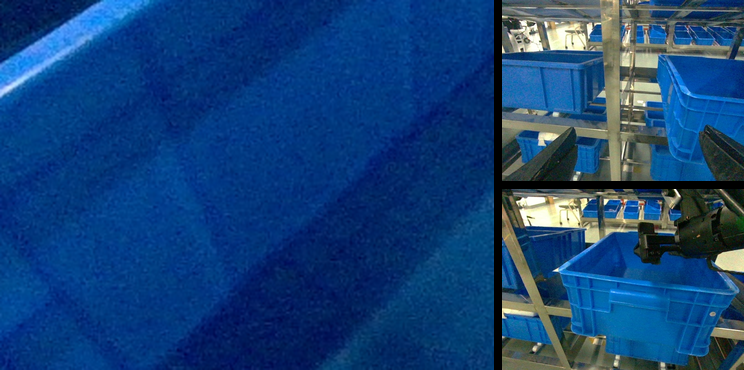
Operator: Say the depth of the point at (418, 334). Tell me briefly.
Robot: The depth is 0.321 m.
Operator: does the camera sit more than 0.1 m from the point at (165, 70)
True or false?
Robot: True.
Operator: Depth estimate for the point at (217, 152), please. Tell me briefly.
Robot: Somewhere near 0.292 m.
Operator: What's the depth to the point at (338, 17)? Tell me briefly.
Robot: Looks like 0.307 m.
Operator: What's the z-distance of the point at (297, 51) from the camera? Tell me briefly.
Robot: Around 0.299 m.
